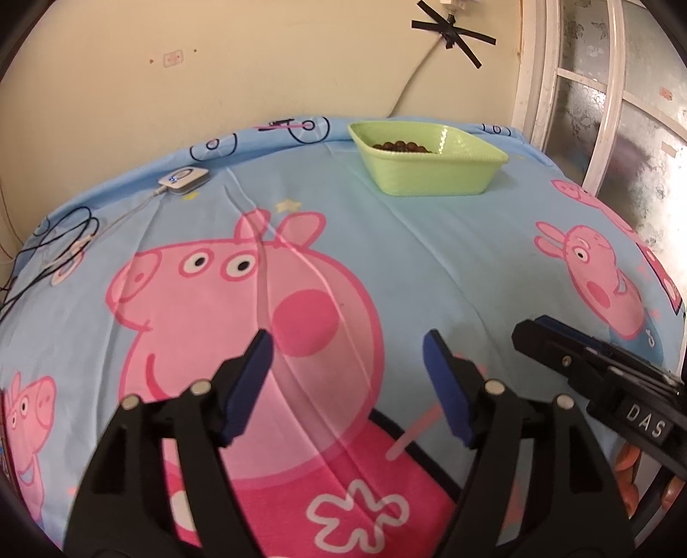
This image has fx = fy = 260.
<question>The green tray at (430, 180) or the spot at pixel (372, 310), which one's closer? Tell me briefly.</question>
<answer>That's the spot at pixel (372, 310).</answer>
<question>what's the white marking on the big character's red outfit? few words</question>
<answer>a white flower-like outline</answer>
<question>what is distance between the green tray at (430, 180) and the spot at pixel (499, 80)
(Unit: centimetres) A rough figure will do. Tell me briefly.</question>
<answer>Best guess: 49 cm.</answer>
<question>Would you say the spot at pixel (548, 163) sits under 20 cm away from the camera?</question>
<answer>nope</answer>
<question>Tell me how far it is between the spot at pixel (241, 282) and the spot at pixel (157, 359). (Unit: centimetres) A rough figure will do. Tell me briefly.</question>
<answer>Around 8 cm.</answer>
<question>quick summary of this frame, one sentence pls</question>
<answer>A black two-finger gripper points at a bed or table covered with a blue cartoon-pig cloth, with a light green container of small brown round items near the back wall and a small white device with a cable to its left.</answer>
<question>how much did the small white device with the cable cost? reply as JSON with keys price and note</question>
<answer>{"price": null, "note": "can't tell the price from a photo"}</answer>
